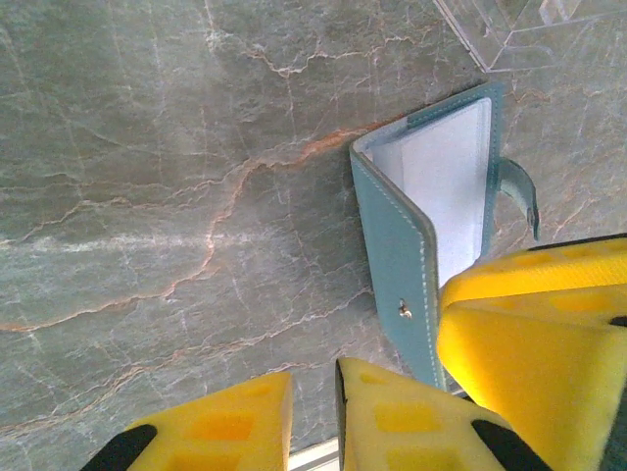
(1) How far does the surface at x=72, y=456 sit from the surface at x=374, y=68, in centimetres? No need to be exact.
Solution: 19 centimetres.
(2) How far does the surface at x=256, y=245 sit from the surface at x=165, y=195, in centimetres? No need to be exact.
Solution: 4 centimetres.
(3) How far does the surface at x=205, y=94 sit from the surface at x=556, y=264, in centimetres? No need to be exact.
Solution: 12 centimetres.
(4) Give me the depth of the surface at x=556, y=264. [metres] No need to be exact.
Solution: 0.11 metres.
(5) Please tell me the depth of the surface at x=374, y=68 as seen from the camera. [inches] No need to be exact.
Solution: 6 inches.
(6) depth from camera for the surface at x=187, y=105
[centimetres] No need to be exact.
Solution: 12 centimetres.
